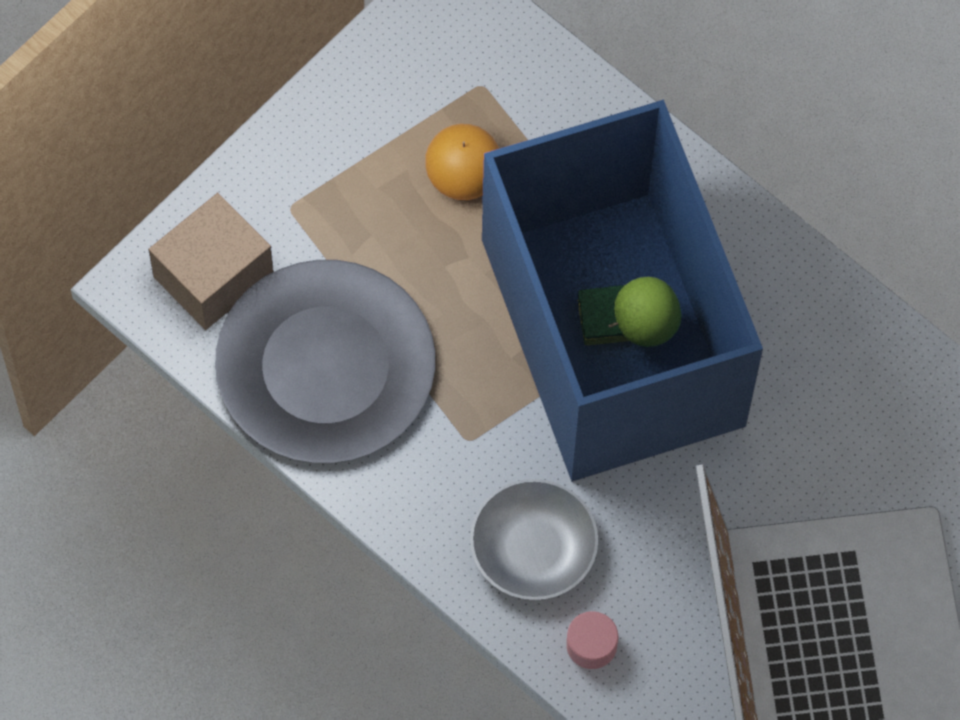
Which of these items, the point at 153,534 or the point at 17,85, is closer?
the point at 17,85

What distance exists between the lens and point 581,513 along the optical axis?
149.54 inches

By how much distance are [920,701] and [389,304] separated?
716 millimetres

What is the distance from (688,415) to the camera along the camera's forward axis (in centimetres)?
376.4

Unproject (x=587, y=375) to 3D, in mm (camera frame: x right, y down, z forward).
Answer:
(117, 17, 3876)

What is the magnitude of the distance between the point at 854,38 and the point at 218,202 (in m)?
1.253

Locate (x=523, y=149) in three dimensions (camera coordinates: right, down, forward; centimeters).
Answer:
(4.6, -22.0, 374.2)

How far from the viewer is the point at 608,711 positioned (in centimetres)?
373.5

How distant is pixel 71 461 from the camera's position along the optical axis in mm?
4563

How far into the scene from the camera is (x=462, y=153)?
12.776ft

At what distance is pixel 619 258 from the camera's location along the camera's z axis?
393.0 centimetres

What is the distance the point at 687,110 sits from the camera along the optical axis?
4764 mm

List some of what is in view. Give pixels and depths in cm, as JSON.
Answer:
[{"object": "cylinder", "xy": [592, 640], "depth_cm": 373.0}, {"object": "box", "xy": [210, 260], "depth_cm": 384.3}]

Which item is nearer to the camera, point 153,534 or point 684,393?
point 684,393

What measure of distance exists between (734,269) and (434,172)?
347 mm

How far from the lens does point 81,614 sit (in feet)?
14.715

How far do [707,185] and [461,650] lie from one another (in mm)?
800
